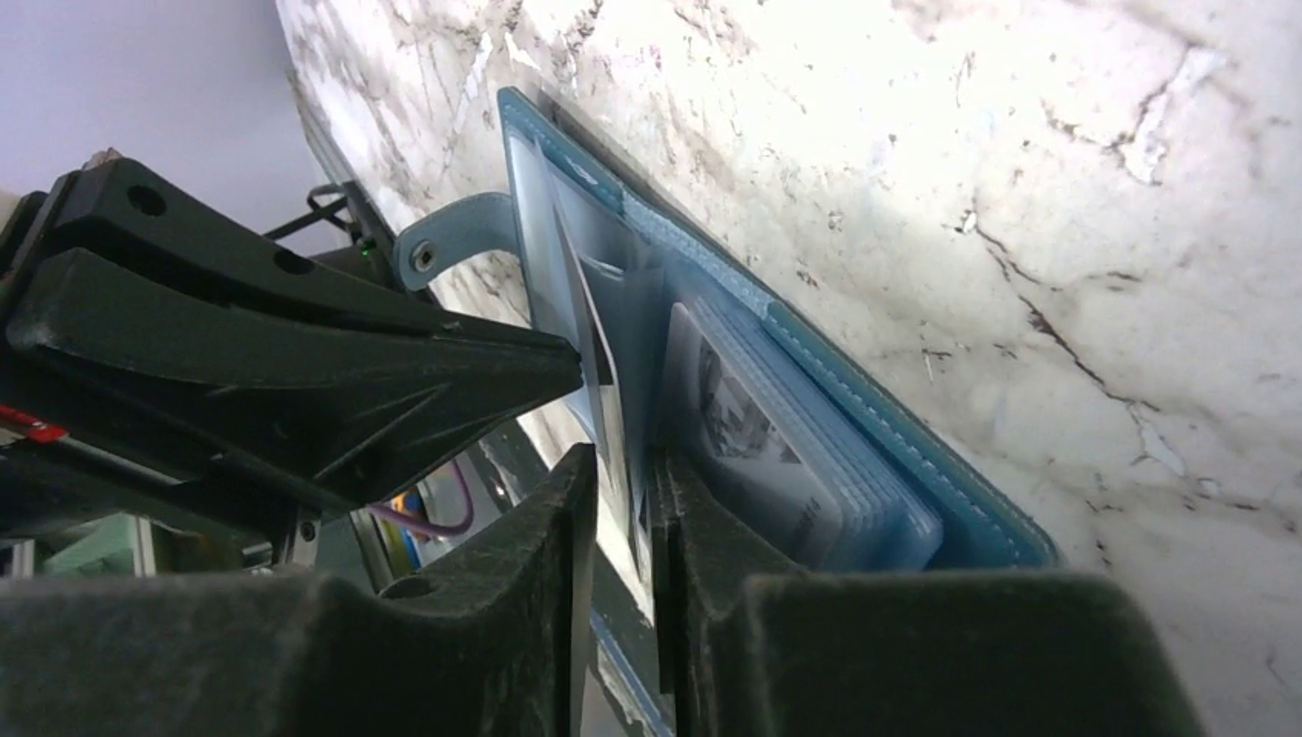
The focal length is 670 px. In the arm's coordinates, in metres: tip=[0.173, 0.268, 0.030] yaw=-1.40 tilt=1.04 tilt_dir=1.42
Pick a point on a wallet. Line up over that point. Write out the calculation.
Wallet: at (869, 502)
Spot straight below the gripper: (700, 424)
Error right in the picture ≈ 0.056 m
Error up in the picture ≈ 0.027 m, ignoring height (the point only appears below the landing spot because of the viewpoint)
Picture right, in the arm's axes = (cos(yaw), sin(yaw)) = (cos(-1.40), sin(-1.40)) = (0.170, -0.985)
Picture up, in the arm's axes = (-sin(yaw), cos(yaw)) = (0.985, 0.170)
Move = error right × picture right + error up × picture up = 0.056 × (0.170, -0.985) + 0.027 × (0.985, 0.170) = (0.036, -0.051) m
New position = tip + move = (0.173, 0.268) + (0.036, -0.051) = (0.209, 0.217) m
Length of the move = √(0.036² + (-0.051)²) = 0.062 m
Already lined up (within 0.02 m)? 0.062 ≥ 0.02, so no
